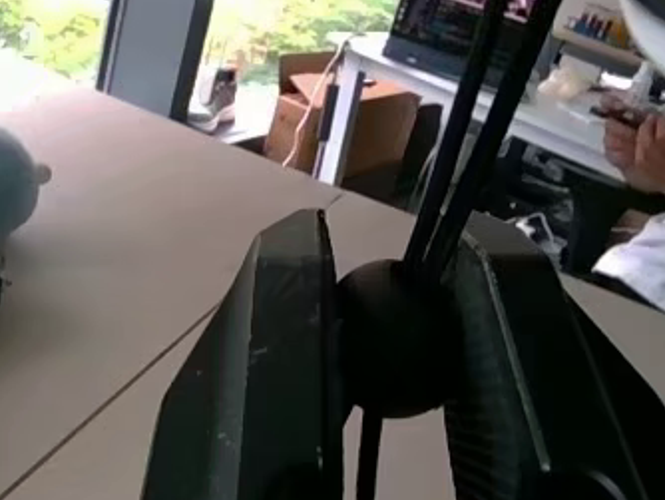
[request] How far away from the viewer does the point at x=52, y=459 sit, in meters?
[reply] 0.305 m
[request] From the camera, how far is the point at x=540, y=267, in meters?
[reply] 0.082 m
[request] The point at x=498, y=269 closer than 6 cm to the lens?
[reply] no
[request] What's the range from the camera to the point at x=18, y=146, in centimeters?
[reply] 43.3 cm
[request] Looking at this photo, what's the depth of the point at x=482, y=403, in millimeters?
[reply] 74 mm
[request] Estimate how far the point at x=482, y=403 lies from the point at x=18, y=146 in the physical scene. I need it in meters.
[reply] 0.414 m
